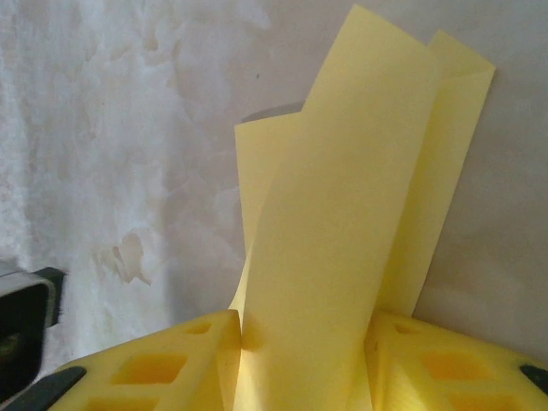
Measured sideways from the fingers, the position of the folded paper at column 350, row 212 is 1.0 centimetres to the right.
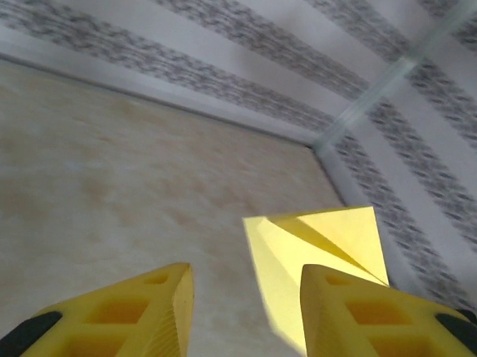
Measured sideways from the fingers, the position of the paper plane at column 317, row 245 is 4.7 centimetres to the right.
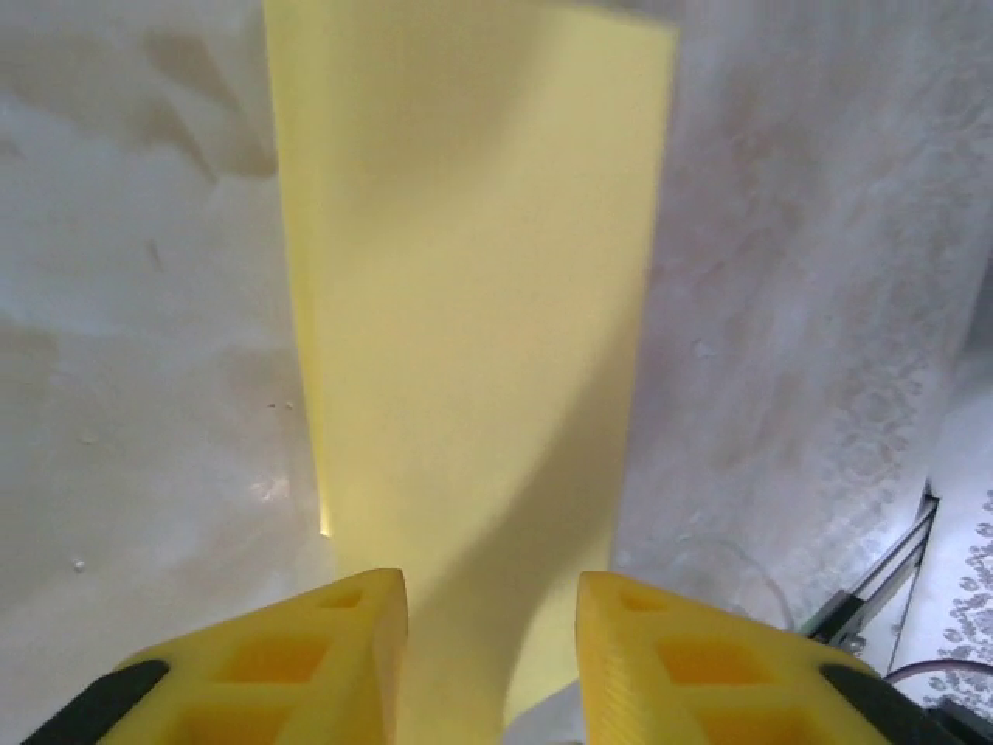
Measured sideways from the fingers, the position of the sheet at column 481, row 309 is 0.2 centimetres to the left.
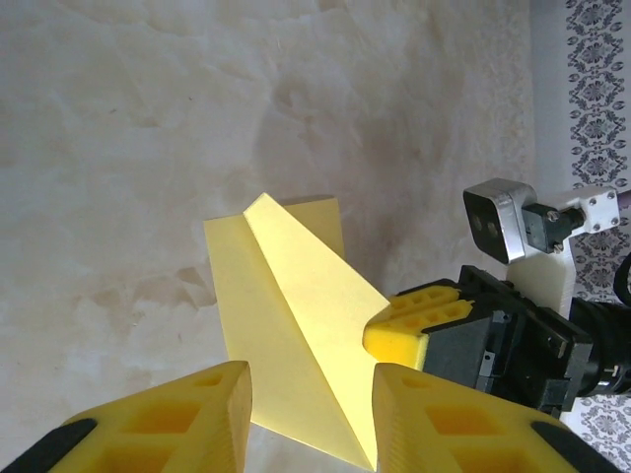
Measured sideways from the fingers, the position of the paper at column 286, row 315 is 1.4 centimetres to the left.
